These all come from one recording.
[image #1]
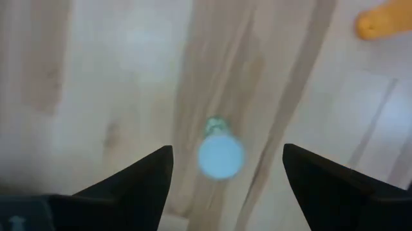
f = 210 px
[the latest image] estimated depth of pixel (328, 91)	6.7 inches
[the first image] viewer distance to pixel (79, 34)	6.3 inches
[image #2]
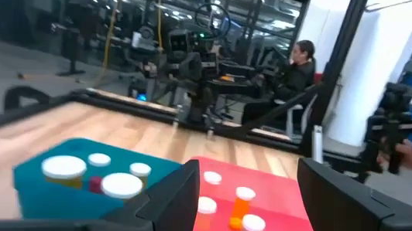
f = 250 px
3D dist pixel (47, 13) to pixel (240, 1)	107.6 inches
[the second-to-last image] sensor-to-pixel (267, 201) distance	7.6 inches
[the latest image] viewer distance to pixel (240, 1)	138.7 inches
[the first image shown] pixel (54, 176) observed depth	7.3 inches
